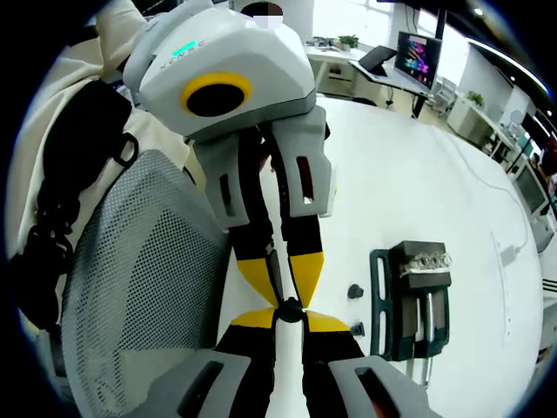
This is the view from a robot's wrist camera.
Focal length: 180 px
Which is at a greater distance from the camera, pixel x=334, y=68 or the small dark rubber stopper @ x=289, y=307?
pixel x=334, y=68
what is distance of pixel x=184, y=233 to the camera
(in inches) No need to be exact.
8 inches
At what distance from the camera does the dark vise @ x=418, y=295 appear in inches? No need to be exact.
7 inches
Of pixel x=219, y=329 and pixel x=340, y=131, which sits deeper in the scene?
pixel x=340, y=131
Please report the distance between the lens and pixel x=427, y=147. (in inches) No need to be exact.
15 inches
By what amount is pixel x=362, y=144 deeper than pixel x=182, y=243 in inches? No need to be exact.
6 inches
